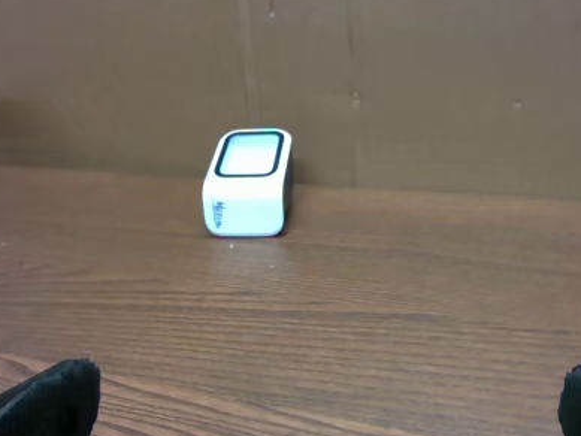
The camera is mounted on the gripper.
For the spot at pixel (93, 106) versus the spot at pixel (542, 242), closer to the camera is the spot at pixel (542, 242).
The spot at pixel (269, 106) has a depth from the camera of six hundred forty-four millimetres.
Of the spot at pixel (498, 81) and the spot at pixel (153, 368), the one nearer the lens is the spot at pixel (153, 368).
The spot at pixel (64, 239) sits five hundred eighty millimetres from the camera.
